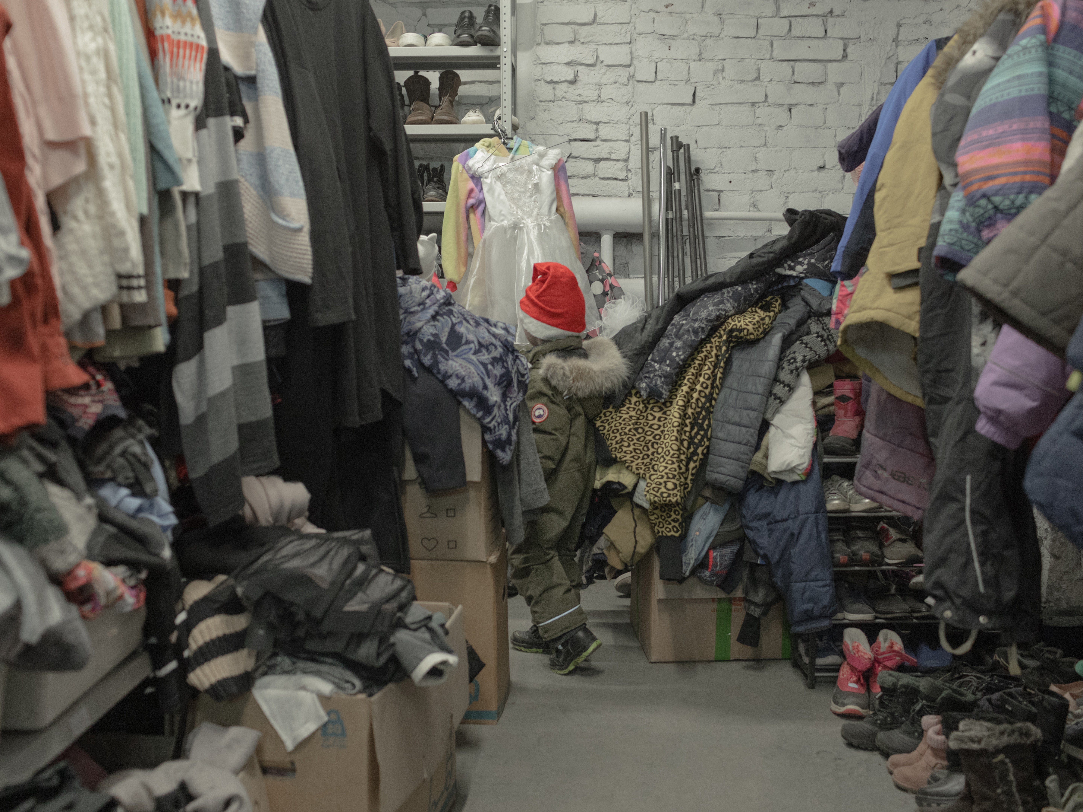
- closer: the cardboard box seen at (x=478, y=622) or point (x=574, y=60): The cardboard box seen at (x=478, y=622)
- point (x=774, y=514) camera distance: 3.02m
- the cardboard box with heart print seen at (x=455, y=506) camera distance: 2.75m
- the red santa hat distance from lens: 3.18m
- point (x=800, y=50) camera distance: 4.11m
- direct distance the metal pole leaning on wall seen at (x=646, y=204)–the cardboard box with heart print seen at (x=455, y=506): 1.65m
